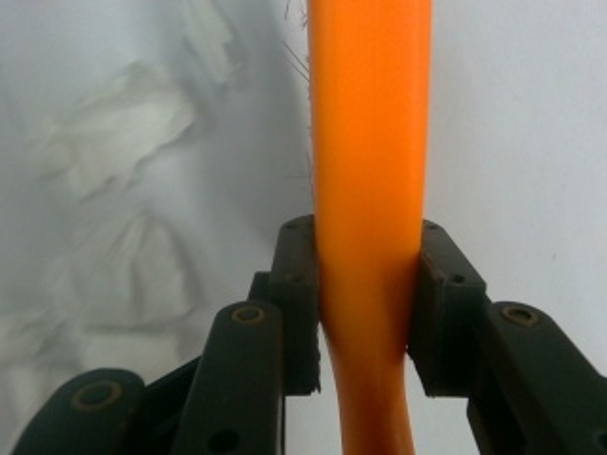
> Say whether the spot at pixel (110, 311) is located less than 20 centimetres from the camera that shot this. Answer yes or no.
Yes.
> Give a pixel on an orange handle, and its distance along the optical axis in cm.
(367, 190), 8.0 centimetres
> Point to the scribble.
I don't see any scribble in this image.
